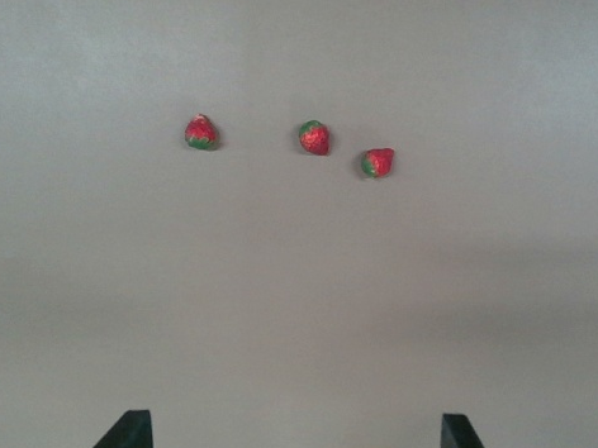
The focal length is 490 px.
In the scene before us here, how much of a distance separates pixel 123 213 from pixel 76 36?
7.60 inches

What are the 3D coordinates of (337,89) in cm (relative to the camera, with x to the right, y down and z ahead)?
(4.3, -14.7, 54.1)

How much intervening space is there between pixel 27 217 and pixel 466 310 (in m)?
0.528

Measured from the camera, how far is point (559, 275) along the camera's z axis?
56.7 cm

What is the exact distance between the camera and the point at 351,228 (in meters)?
0.572

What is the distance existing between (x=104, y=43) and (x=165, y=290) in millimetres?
280

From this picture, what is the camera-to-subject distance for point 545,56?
519mm

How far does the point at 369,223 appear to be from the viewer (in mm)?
570

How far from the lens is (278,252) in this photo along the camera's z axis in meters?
0.582

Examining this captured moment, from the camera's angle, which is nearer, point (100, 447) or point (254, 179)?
point (100, 447)

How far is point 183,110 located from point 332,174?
17.8 cm

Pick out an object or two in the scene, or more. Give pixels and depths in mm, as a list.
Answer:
- strawberries (314, 137): 525 mm

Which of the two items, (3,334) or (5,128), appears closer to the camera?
(5,128)

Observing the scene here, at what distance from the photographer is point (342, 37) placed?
52.9 cm

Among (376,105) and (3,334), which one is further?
(3,334)

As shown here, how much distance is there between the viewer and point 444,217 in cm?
56.4

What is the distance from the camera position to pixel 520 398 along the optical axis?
0.601m

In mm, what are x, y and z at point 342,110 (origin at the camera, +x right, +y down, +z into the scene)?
(49, -125, 545)
